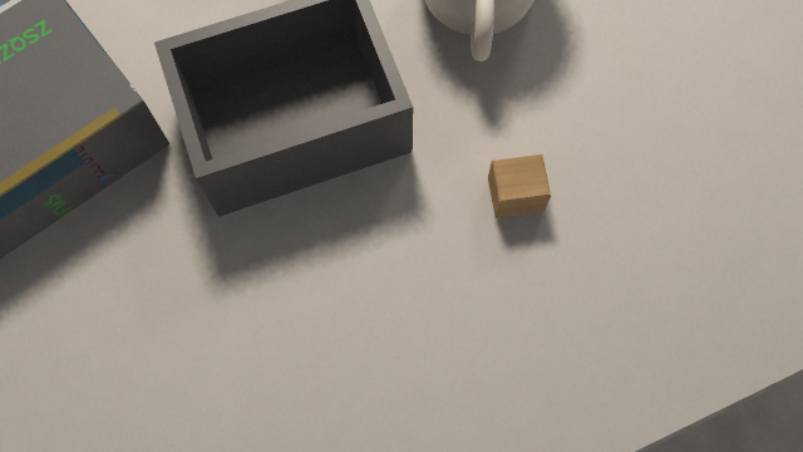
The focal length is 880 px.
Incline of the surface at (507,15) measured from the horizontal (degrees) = 82
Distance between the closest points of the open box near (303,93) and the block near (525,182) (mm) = 45
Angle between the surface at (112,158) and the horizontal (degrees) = 90
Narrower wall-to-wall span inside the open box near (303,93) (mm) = 67
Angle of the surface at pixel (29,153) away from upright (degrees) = 90
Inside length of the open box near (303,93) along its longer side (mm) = 100
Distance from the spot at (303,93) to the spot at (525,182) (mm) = 138
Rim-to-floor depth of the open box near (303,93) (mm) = 49
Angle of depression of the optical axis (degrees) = 71
